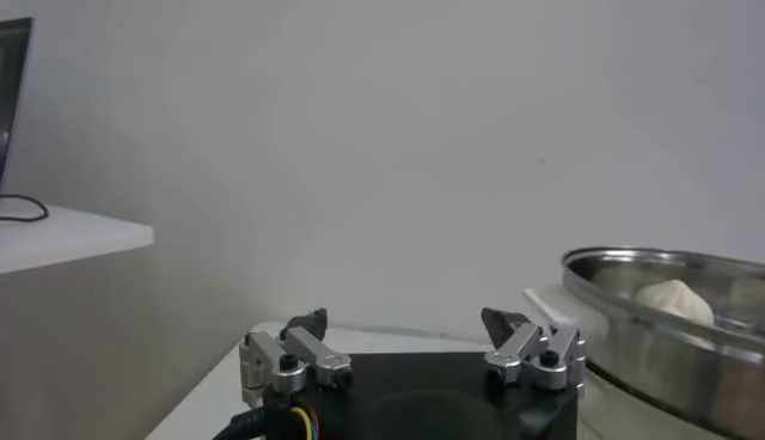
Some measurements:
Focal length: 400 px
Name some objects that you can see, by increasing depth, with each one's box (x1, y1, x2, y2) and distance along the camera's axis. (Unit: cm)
1. stainless steel pot: [562, 248, 765, 439]; 26.0 cm
2. white shelf: [0, 201, 153, 274]; 42.7 cm

